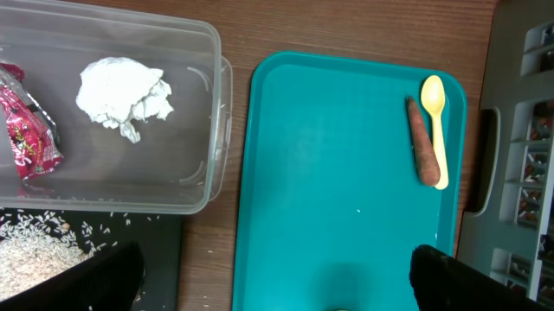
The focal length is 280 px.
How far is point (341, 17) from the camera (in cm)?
38.7
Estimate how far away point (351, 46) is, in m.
0.389
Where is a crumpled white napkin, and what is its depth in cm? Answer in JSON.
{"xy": [121, 93], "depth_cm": 31.1}
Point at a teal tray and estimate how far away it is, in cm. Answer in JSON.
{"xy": [337, 173], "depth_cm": 38.6}
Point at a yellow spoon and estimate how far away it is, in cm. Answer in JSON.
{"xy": [437, 121], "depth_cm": 39.0}
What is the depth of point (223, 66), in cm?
36.4
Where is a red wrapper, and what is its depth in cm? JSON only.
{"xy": [25, 130], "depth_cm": 30.5}
